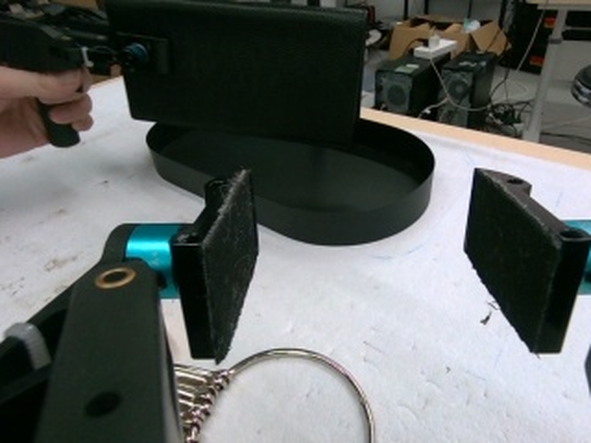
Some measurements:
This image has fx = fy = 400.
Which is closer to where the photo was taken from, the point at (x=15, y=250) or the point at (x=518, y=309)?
the point at (x=518, y=309)

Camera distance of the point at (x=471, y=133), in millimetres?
~437 mm

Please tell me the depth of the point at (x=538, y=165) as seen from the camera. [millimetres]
~347 mm

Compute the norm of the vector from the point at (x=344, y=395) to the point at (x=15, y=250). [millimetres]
~278 mm

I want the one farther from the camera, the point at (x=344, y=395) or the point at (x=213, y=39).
the point at (x=213, y=39)

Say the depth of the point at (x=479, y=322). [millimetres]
~221 mm

